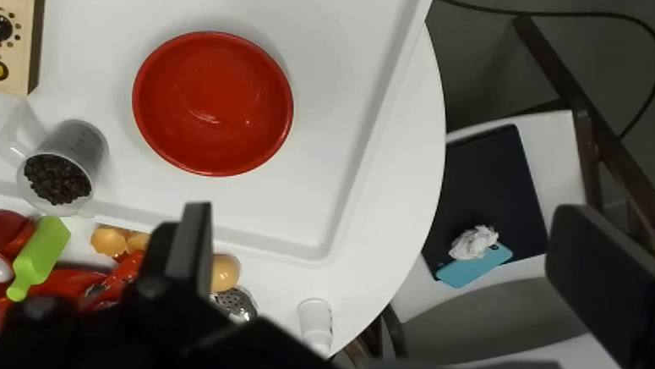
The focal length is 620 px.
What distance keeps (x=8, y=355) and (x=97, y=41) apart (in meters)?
0.589

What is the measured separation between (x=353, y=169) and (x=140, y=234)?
0.275 metres

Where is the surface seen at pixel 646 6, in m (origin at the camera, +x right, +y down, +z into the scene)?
(0.716, -0.405, 1.473)

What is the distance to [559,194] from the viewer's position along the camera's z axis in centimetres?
112.3

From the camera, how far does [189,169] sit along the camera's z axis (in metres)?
0.642

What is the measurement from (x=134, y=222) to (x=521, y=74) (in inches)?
44.19

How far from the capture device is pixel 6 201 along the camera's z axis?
703 millimetres

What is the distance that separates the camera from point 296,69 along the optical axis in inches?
25.28

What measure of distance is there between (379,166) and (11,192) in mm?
434

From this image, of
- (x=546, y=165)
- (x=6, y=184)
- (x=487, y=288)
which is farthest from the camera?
(x=487, y=288)

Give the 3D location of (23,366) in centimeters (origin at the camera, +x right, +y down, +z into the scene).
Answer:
(-4.5, 2.7, 8.9)

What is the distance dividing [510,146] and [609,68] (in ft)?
2.170

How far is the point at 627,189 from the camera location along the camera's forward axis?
100.5 cm

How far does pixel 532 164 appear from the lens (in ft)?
3.575

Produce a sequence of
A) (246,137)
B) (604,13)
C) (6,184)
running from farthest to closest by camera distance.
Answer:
(604,13) > (6,184) > (246,137)

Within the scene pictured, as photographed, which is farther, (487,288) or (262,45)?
(487,288)

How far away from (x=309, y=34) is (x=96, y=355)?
54.8 cm

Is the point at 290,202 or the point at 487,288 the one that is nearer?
the point at 290,202

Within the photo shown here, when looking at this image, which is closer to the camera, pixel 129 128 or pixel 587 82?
pixel 129 128

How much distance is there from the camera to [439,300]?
125.3cm

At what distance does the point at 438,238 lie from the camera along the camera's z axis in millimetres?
1161

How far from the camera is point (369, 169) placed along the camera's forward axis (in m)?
0.683

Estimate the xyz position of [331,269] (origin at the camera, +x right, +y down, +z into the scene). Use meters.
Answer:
(0.004, 0.107, 0.796)
